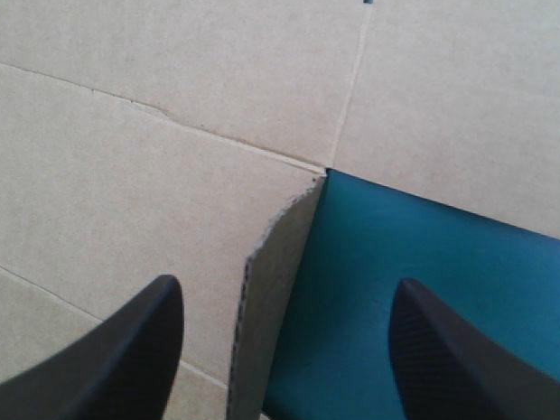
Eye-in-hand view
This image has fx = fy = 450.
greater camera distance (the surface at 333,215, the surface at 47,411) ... surface at 333,215
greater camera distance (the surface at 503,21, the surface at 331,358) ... surface at 331,358
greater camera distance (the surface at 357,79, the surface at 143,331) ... surface at 357,79
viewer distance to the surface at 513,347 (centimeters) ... 15.8
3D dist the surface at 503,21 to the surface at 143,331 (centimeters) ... 14.4
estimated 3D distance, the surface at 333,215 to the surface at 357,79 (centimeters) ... 5.2
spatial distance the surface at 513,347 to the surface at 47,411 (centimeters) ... 14.8
